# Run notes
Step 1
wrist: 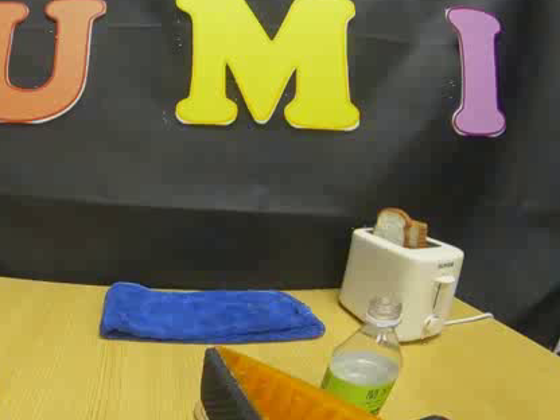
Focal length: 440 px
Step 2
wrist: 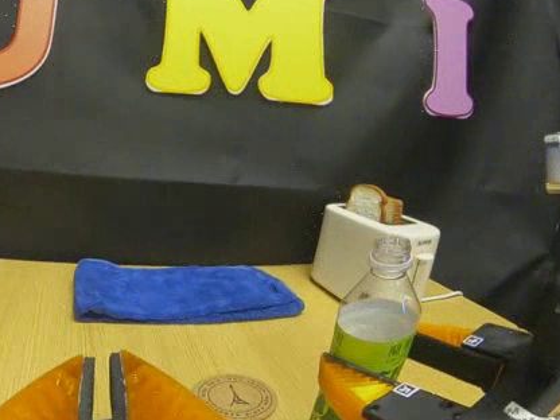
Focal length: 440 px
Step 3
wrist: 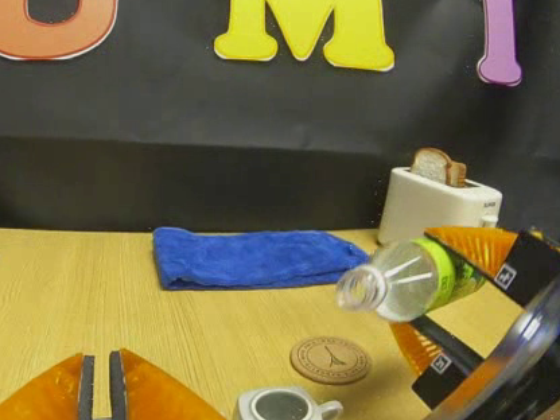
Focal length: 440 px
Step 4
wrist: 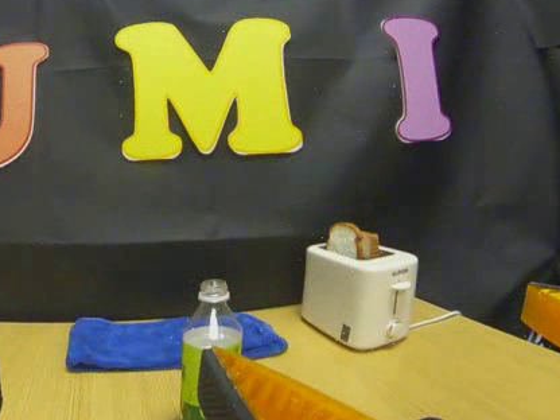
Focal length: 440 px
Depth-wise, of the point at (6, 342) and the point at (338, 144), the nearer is the point at (6, 342).
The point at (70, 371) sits 529 mm from the camera.
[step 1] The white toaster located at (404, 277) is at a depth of 623 mm.
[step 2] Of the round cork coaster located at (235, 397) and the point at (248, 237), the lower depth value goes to the round cork coaster located at (235, 397).
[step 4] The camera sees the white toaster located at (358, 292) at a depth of 646 mm.
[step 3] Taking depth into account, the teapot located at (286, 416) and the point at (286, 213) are 548 mm apart.
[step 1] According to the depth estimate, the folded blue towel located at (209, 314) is 640 mm from the camera.
